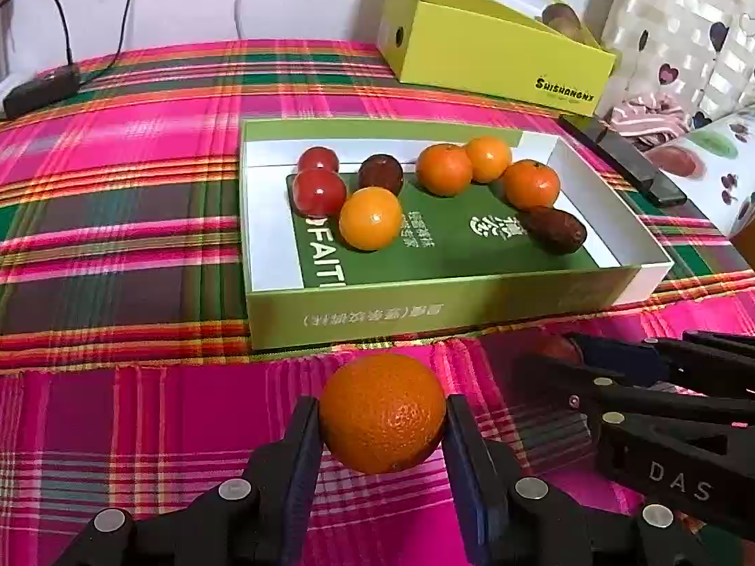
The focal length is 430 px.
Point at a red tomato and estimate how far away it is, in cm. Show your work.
Position in the image: (317, 190)
Edges: (319, 168), (319, 217)
Size in the image = 217 - 168 = 49 px
True size ≈ 2.7 cm
Depth = focal length * true size / size in the image = 430 * 2.7 / 49 = 23.7 cm
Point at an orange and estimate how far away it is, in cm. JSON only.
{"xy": [382, 406], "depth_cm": 10.6}
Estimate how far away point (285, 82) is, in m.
0.380
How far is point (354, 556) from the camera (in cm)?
13.0
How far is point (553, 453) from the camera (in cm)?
16.8
